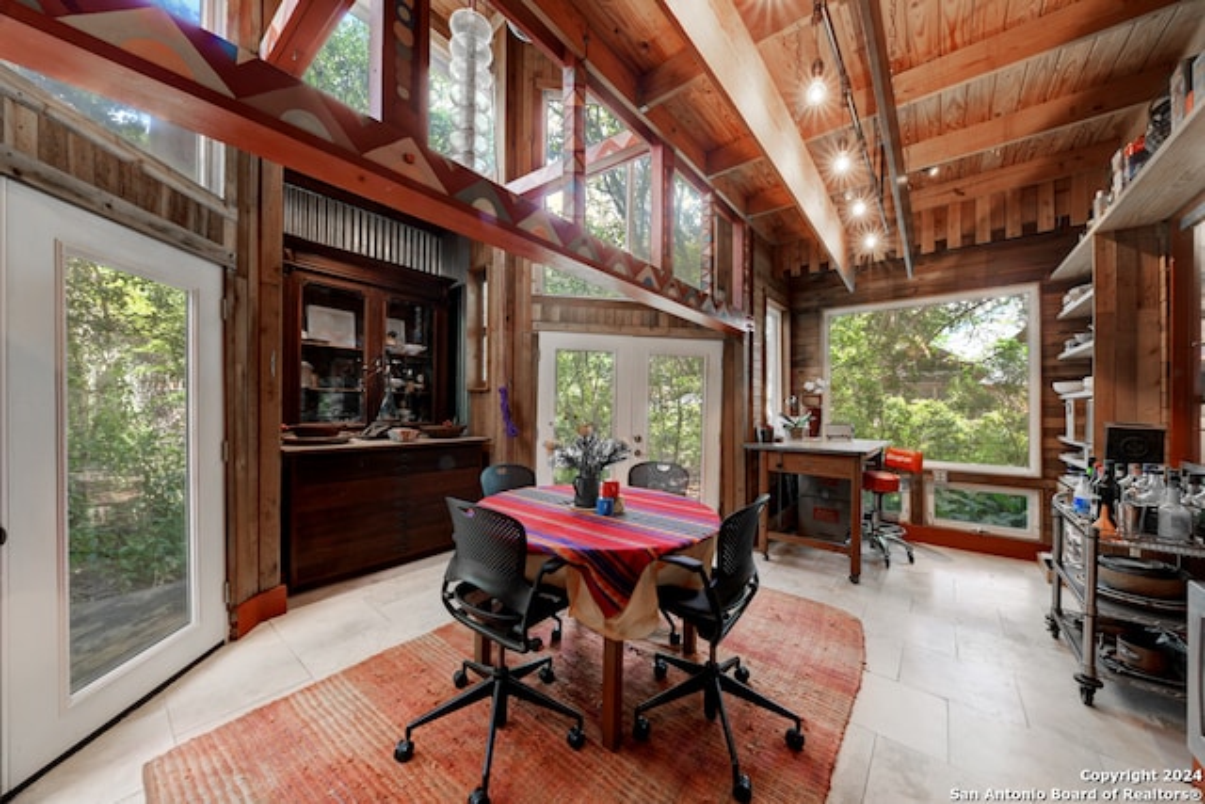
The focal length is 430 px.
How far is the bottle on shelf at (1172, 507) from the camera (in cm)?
182.8
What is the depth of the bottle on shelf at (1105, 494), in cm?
202.9
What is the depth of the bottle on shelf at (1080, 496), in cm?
224.3
